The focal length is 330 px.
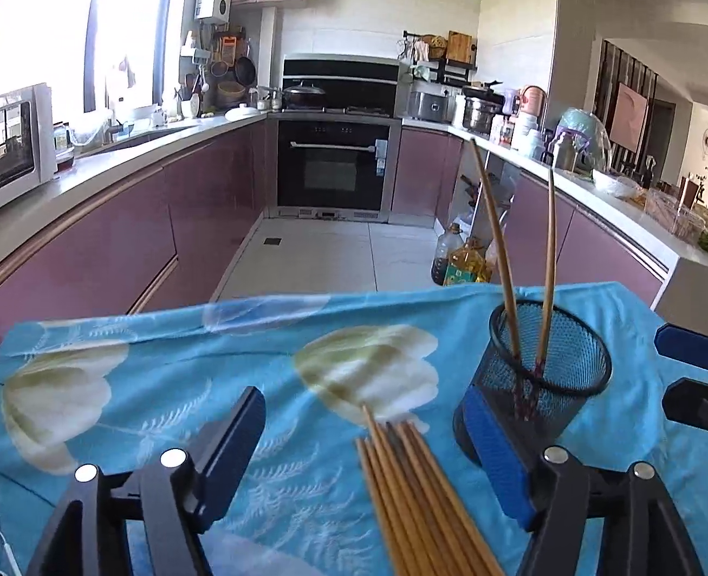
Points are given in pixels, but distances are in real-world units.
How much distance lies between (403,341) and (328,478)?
0.149m

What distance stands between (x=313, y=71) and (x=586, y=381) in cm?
270.5

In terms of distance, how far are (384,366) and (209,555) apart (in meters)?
0.201

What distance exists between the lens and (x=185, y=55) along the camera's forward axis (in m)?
1.554

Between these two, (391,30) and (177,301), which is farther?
(391,30)

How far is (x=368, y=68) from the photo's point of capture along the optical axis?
219.5 cm

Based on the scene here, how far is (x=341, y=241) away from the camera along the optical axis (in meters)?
2.161

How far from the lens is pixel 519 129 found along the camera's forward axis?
146.0cm

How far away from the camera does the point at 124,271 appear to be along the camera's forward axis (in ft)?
2.315

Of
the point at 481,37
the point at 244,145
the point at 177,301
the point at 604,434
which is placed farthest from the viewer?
the point at 481,37

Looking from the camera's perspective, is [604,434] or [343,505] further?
[604,434]

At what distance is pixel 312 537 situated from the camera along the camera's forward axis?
0.501 ft

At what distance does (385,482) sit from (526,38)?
7.478ft

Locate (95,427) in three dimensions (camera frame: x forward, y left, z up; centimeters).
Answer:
(18.2, 20.2, -10.4)

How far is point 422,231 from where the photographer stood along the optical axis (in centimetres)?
240.1

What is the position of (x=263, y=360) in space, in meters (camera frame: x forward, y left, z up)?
(0.268, 0.076, -0.060)

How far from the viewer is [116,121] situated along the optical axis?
3.415 ft

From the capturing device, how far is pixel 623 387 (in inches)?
10.09

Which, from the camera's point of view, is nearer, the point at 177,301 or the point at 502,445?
the point at 502,445

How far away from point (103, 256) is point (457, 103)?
7.645 feet

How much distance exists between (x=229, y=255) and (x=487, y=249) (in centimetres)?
134.8

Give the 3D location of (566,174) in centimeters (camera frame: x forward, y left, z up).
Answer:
(94.4, -73.4, 40.4)

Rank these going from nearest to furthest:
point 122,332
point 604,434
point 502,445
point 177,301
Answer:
point 502,445
point 604,434
point 122,332
point 177,301
